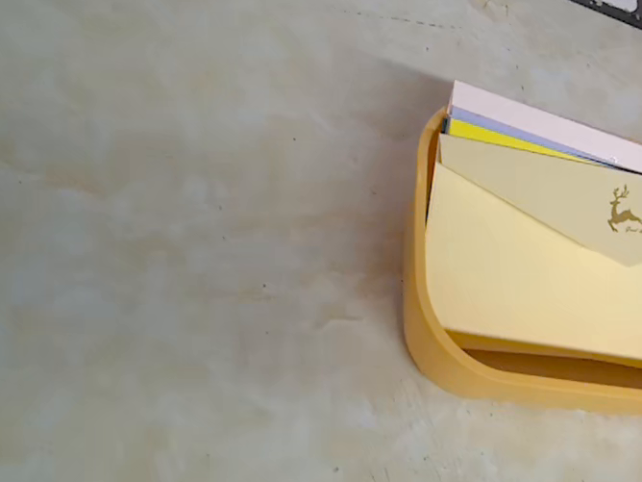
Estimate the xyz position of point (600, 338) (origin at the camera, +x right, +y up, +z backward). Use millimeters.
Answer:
(169, -54, -361)

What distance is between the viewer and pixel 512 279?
13.78 inches

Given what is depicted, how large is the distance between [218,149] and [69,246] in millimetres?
93

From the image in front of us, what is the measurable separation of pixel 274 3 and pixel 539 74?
19.5 centimetres

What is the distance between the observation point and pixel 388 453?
1.113 feet

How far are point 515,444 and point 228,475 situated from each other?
0.158 m

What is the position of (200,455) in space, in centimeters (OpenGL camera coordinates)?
(-5.5, -9.8, -32.5)

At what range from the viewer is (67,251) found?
1.187ft

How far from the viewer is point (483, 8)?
0.508 meters

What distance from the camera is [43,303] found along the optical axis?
348 mm

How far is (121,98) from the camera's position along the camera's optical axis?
407 mm

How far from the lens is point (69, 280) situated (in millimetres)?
355

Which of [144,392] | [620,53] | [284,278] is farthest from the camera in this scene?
[620,53]

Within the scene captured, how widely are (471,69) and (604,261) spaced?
7.41 inches

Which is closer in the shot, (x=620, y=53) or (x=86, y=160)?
(x=86, y=160)

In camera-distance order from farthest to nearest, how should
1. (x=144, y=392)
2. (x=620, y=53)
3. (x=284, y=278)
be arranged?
(x=620, y=53), (x=284, y=278), (x=144, y=392)

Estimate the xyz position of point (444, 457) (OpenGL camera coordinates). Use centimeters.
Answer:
(6.8, -11.2, -34.3)

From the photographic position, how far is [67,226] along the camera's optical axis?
0.367m

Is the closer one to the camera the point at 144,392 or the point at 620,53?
the point at 144,392

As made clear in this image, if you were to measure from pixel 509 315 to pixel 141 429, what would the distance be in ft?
0.643

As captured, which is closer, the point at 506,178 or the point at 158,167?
the point at 506,178

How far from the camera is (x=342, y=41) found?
45.9 cm

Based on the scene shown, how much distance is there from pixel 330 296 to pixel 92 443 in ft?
0.437
